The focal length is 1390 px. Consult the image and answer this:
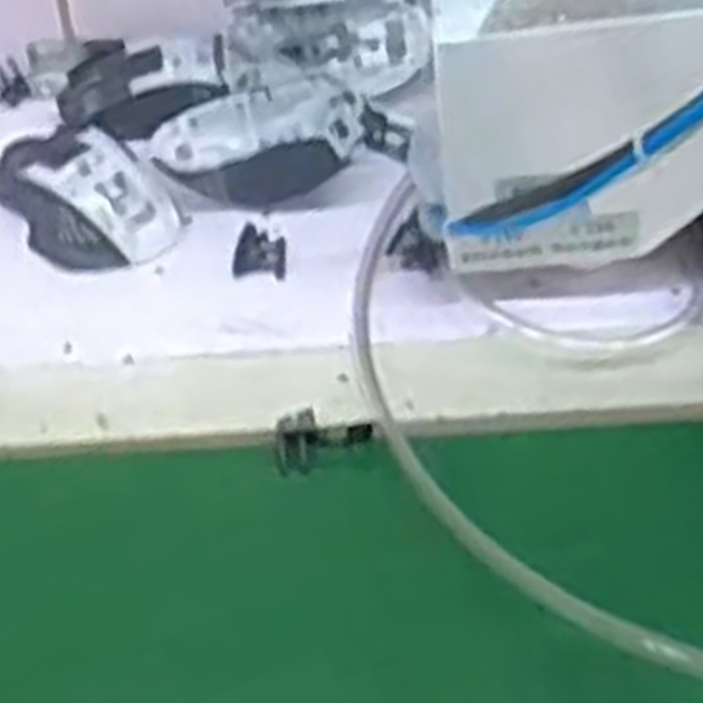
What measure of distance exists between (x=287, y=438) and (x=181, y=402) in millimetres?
54

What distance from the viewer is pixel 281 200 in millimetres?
727

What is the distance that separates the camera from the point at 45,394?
63.5 cm

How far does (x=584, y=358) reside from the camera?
0.643 metres

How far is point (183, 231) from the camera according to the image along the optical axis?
71.5cm

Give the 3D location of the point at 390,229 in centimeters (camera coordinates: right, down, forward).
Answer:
(1.9, -6.0, 70.1)

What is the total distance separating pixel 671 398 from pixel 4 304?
1.058 ft

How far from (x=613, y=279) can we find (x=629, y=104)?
0.120 metres

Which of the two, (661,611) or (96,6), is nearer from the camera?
(661,611)

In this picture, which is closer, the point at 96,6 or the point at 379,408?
the point at 379,408

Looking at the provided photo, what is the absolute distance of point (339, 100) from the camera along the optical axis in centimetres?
73.3

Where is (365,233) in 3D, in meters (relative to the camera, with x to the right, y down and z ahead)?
(0.006, -0.058, 0.697)

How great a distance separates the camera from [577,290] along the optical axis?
67.7 centimetres

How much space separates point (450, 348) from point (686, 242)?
0.121 m

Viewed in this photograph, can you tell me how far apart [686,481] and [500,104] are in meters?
0.185

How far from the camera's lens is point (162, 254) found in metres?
0.705

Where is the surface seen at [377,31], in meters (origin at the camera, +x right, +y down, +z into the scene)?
(0.013, -0.176, 0.789)

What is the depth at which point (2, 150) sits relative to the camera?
75.3 centimetres

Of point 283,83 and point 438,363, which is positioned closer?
point 438,363

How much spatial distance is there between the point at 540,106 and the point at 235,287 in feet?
0.589

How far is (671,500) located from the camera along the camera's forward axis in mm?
632
